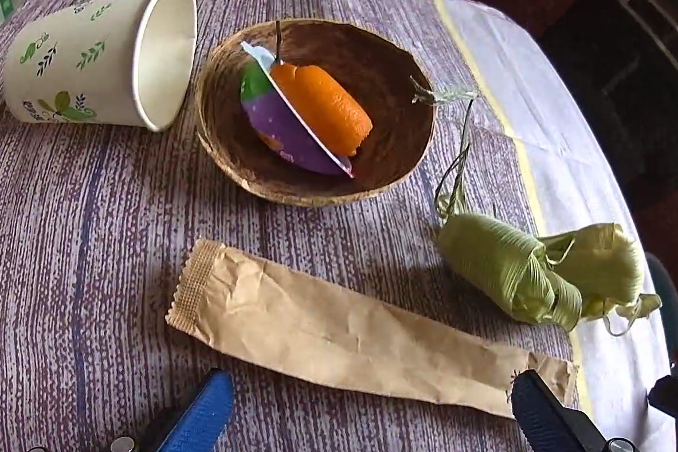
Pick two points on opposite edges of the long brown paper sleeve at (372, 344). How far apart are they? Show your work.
Physical size ≈ 3.6 cm
Edge pixels: (357, 391), (387, 303)
Size in pixels = √((387 − 357)² + (391 − 303)²) = 93 px
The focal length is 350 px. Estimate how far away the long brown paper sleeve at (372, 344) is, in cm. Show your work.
Distance from the camera = focal length × physical size / size in pixels = 350 × 3.6 / 93 = 13.5 cm
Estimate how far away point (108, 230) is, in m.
0.11
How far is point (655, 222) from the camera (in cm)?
59.5
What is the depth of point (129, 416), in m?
0.10
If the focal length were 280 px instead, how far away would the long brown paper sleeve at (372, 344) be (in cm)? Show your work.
Distance from the camera = focal length × physical size / size in pixels = 280 × 3.6 / 93 = 10.8 cm
